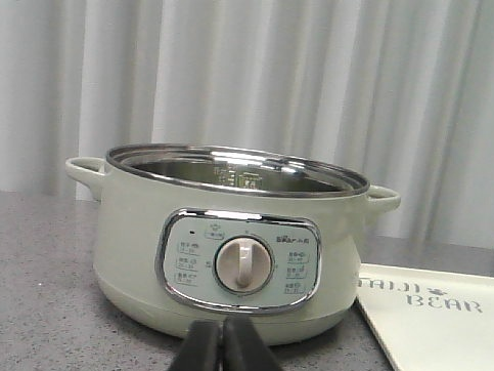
Query: Operator check: the cream-white tray at (468, 340) left or right of TCP?
Result: right
Query: Forward distance along the tool axis, fingertips to the cream-white tray at (468, 340) in cm? Digits only.
Result: 28.4
